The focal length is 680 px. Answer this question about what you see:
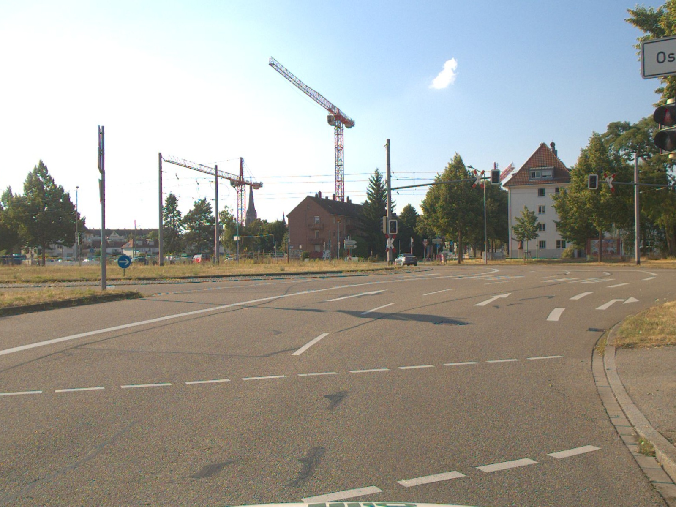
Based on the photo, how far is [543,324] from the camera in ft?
45.9

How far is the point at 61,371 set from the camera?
8.61 m

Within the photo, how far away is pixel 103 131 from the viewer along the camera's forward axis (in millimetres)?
21248

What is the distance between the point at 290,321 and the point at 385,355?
4848 mm

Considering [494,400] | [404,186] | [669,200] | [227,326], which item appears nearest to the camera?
[494,400]

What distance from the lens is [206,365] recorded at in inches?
357

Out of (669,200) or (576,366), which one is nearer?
(576,366)

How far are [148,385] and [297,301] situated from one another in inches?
467

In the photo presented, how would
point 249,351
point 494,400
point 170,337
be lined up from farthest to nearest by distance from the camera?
point 170,337
point 249,351
point 494,400

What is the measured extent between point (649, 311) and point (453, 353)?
7090 millimetres

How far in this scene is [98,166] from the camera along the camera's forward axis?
780 inches

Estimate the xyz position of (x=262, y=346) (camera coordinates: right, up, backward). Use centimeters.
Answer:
(-122, -142, -1091)

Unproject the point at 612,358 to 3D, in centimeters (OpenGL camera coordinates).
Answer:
(391, -143, -981)

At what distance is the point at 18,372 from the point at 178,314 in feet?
25.0

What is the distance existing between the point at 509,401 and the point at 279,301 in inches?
513

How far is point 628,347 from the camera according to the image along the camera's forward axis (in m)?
10.5

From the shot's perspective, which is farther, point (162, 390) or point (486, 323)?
point (486, 323)

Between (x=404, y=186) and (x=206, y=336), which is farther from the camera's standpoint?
(x=404, y=186)

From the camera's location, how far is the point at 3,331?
498 inches

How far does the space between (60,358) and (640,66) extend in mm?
8353

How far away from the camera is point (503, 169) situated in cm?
4790

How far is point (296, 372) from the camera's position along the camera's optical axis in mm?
8550

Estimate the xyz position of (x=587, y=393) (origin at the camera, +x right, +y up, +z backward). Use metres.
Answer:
(2.71, -1.45, -7.47)
